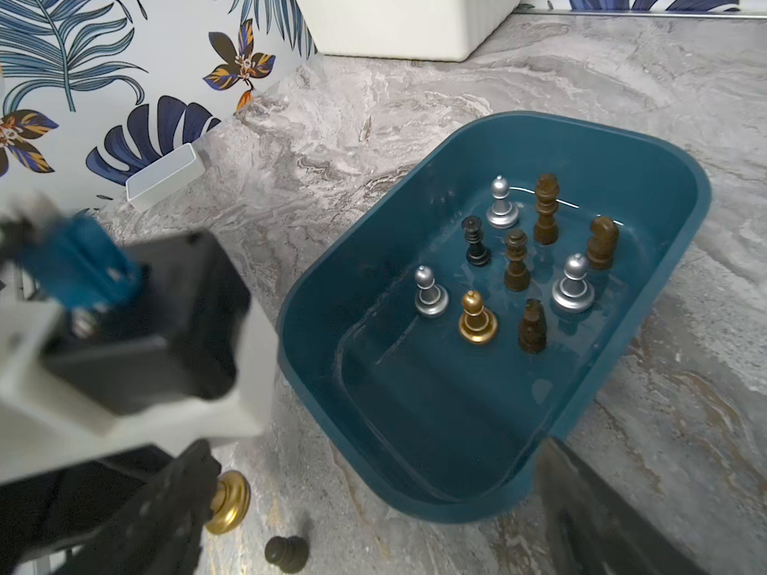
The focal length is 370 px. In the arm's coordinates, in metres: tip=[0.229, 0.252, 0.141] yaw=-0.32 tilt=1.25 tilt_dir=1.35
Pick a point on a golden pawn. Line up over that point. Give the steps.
Golden pawn: pixel (477, 319)
Spot straight below the gripper: (427, 519)
Offset right in the image ≈ 0.033 m
Offset up in the image ≈ 0.109 m
Image right, in the arm's axes = (cos(yaw), sin(yaw)) = (cos(-0.32), sin(-0.32)) = (0.949, -0.315)
Image up, in the arm's axes = (-sin(yaw), cos(yaw)) = (0.315, 0.949)
Move = offset right * image right + offset up * image up = 0.033 * (0.949, -0.315) + 0.109 * (0.315, 0.949) = (0.066, 0.093) m
Target = tip + move = (0.229, 0.252) + (0.066, 0.093) = (0.295, 0.345) m
Distance to move = sqrt(0.066^2 + 0.093^2) = 0.114 m
Lined up already (within 0.02 m)? 0.114 >= 0.02, so no
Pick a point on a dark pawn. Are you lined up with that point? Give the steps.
Dark pawn: pixel (477, 254)
Spot straight below the gripper: (427, 519)
Offset right in the image ≈ 0.042 m
Offset up in the image ≈ 0.166 m
Image right, in the arm's axes = (cos(yaw), sin(yaw)) = (cos(-0.32), sin(-0.32)) = (0.949, -0.315)
Image up, in the arm's axes = (-sin(yaw), cos(yaw)) = (0.315, 0.949)
Move = offset right * image right + offset up * image up = 0.042 * (0.949, -0.315) + 0.166 * (0.315, 0.949) = (0.092, 0.144) m
Target = tip + move = (0.229, 0.252) + (0.092, 0.144) = (0.321, 0.396) m
Distance to move = sqrt(0.092^2 + 0.144^2) = 0.171 m
Lined up (within 0.02 m)? 0.171 >= 0.02, so no
